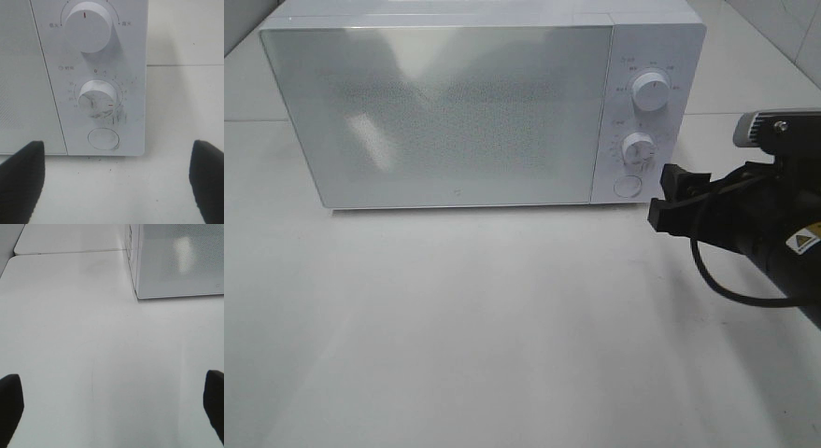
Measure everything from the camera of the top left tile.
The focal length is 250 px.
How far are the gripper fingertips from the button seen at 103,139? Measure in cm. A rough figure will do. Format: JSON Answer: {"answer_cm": 17}
